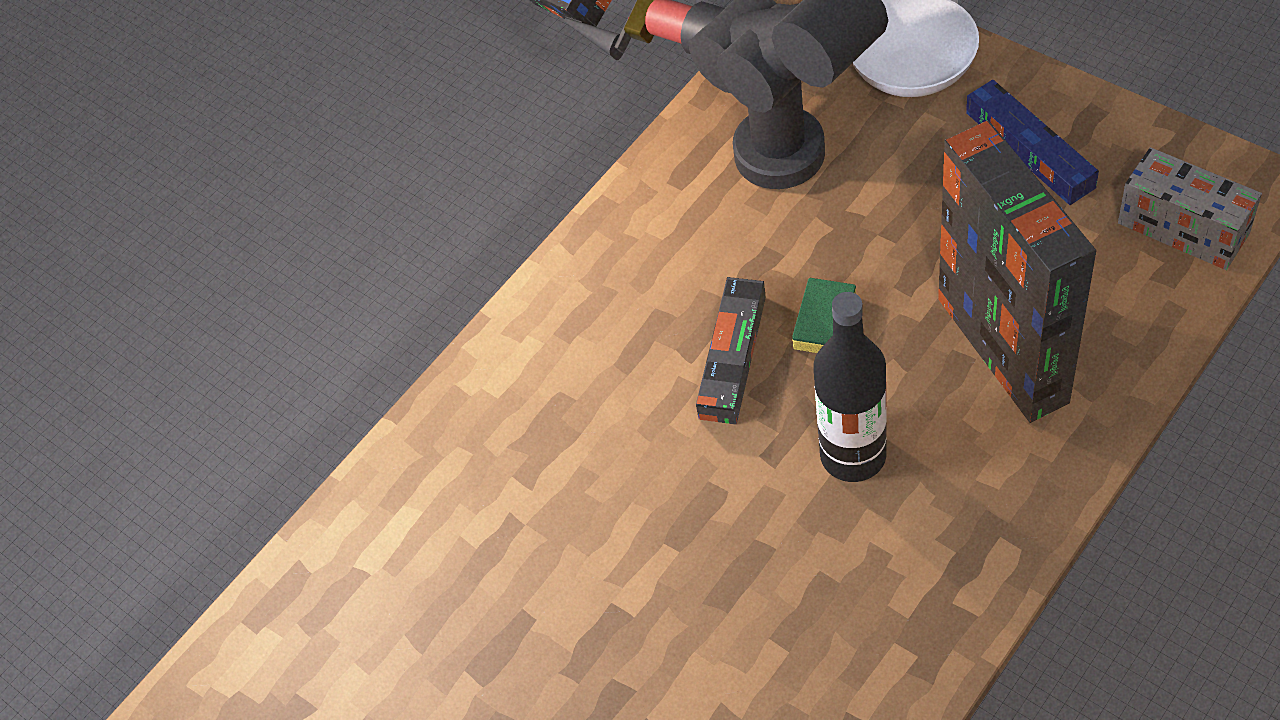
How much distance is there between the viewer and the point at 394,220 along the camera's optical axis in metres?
3.06

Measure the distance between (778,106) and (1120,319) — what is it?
0.48 meters

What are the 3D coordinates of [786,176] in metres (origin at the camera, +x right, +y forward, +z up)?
(0.185, 2.078, 0.232)

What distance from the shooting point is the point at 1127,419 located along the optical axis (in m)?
1.86

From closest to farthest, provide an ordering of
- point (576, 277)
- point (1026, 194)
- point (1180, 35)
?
point (1026, 194)
point (576, 277)
point (1180, 35)

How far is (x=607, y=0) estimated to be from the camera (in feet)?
7.28

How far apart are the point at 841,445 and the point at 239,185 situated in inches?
68.11

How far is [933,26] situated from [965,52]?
68 mm

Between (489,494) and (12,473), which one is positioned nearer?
(489,494)

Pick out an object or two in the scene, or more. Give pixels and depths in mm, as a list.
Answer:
- box (1188, 208): 1910 mm
- bottle (850, 396): 1708 mm

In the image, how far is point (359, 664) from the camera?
1.82 meters

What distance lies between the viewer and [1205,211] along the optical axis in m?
1.91

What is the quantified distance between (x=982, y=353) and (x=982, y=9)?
1.42 meters

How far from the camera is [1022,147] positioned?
6.735 ft

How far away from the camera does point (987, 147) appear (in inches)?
67.77

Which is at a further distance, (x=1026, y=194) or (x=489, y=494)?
(x=489, y=494)

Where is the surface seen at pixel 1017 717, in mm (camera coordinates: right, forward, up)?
(550, 2397, -521)

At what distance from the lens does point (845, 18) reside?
1.81 m
